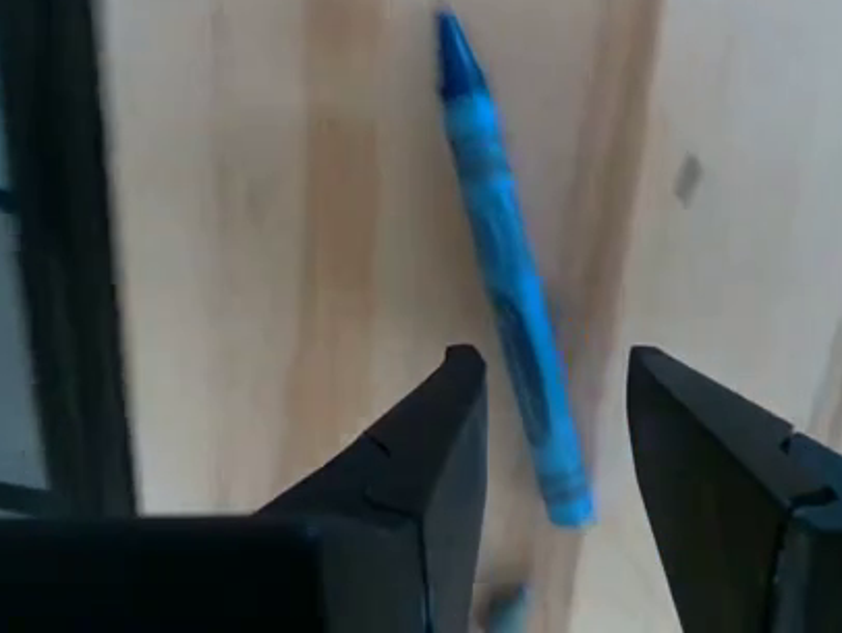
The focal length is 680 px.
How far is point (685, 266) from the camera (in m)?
0.115
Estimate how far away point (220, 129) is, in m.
0.119
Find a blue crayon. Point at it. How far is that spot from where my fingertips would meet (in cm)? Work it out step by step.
Where the fingertips would meet: at (568, 373), depth ≈ 10.9 cm
Blue crayon: at (515, 289), depth ≈ 11.5 cm
Forward = object depth - fingertip depth = 11.5 - 10.9 = 0.6 cm
Right of the fingertips ≈ -0.8 cm
Down from the fingertips ≈ -1.3 cm
Distance = √(forward² + right² + down²) = √(0.6² + (-0.8)² + (-1.3)²) = 1.6 cm
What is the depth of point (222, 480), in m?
0.141
